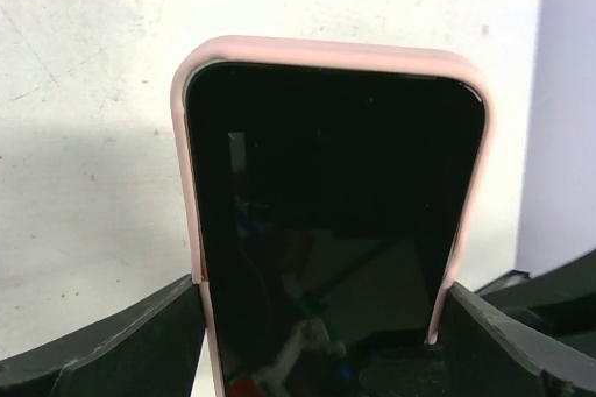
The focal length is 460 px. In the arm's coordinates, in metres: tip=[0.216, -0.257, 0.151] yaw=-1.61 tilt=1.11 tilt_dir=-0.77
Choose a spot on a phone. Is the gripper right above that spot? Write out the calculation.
Phone: pixel (333, 155)
Where the gripper would land: (118, 244)
Offset right in the picture ≈ -0.025 m, ignoring height (the point only appears right of the landing spot because of the viewpoint)
Offset up in the picture ≈ 0.042 m
Picture right, in the arm's axes = (cos(yaw), sin(yaw)) = (cos(-1.61), sin(-1.61)) = (-0.039, -0.999)
Picture up, in the arm's axes = (-sin(yaw), cos(yaw)) = (0.999, -0.039)
Move = offset right × picture right + offset up × picture up = -0.025 × (-0.039, -0.999) + 0.042 × (0.999, -0.039) = (0.043, 0.023) m
Goal = tip + move = (0.216, -0.257) + (0.043, 0.023) = (0.259, -0.234) m
Length of the move = √(0.043² + 0.023²) = 0.049 m
Lined up (within 0.02 m)? 0.049 ≥ 0.02, so no
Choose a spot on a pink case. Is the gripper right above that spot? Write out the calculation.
Pink case: pixel (225, 49)
Where the gripper would land: (118, 244)
Offset right in the picture ≈ -0.048 m, ignoring height (the point only appears right of the landing spot because of the viewpoint)
Offset up in the picture ≈ 0.063 m
Picture right, in the arm's axes = (cos(yaw), sin(yaw)) = (cos(-1.61), sin(-1.61)) = (-0.039, -0.999)
Picture up, in the arm's axes = (-sin(yaw), cos(yaw)) = (0.999, -0.039)
Move = offset right × picture right + offset up × picture up = -0.048 × (-0.039, -0.999) + 0.063 × (0.999, -0.039) = (0.065, 0.045) m
Goal = tip + move = (0.216, -0.257) + (0.065, 0.045) = (0.281, -0.212) m
Length of the move = √(0.065² + 0.045²) = 0.079 m
Lined up (within 0.02 m)? 0.079 ≥ 0.02, so no
